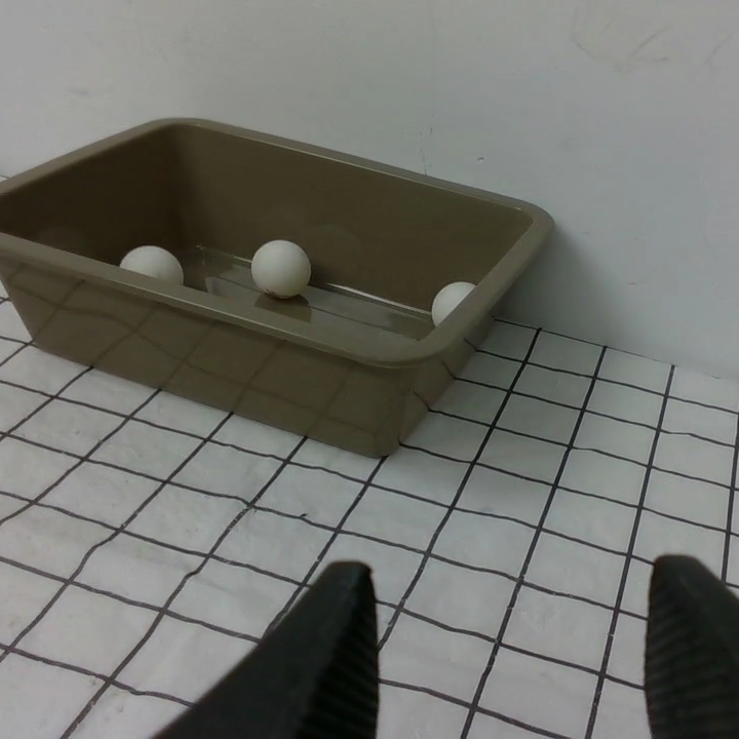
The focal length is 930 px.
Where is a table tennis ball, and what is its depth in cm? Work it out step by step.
Location: (280, 263)
Edges: (260, 247), (302, 289)
Apparent size = sqrt((302 - 260)^2 + (289 - 247)^2) = 59 px
Actual size: about 4.0 cm
Depth = focal length * actual size / apparent size = 930 * 4.0 / 59 = 63.1 cm
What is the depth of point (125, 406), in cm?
54.0
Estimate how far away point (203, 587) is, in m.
0.431
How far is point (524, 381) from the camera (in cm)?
60.9
